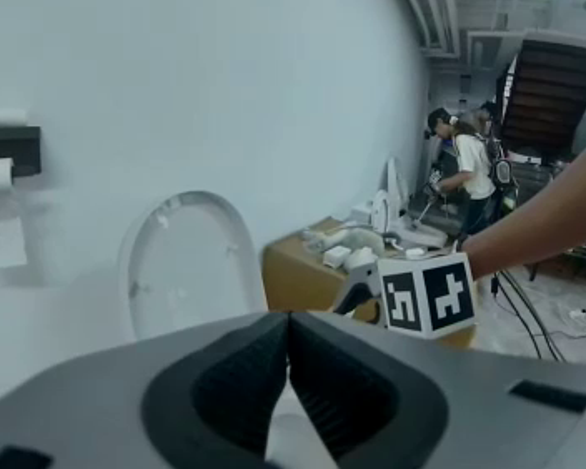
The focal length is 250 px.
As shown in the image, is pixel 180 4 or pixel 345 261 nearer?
pixel 180 4

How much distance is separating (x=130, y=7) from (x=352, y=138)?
4.222 ft

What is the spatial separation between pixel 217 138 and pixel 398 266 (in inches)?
25.32

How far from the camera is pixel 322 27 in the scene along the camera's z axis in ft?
2.955

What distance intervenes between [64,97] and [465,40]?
12.573 feet

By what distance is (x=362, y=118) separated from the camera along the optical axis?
1469 mm

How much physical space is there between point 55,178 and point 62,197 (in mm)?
42

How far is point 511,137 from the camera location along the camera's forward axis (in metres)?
3.302

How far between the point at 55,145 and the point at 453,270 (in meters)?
0.668

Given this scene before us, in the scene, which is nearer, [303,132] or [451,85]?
[303,132]

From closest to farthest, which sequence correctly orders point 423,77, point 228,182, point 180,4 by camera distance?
1. point 180,4
2. point 228,182
3. point 423,77

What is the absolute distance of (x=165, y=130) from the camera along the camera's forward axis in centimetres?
55.0

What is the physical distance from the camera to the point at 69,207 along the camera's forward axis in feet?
1.400

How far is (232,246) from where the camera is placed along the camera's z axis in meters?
0.627

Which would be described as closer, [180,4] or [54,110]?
[54,110]

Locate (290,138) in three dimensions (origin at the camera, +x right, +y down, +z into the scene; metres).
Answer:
(-0.009, -0.385, 0.958)

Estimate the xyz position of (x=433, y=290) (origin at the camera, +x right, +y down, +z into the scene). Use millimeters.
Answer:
(116, 49, 196)

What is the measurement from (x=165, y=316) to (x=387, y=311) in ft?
1.453

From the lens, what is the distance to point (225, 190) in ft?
2.538

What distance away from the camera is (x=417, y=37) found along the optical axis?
7.482 ft

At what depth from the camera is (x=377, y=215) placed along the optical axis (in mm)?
1449

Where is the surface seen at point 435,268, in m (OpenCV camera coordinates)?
(0.120, 0.031, 0.200)

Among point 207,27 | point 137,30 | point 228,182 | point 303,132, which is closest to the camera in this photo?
point 137,30
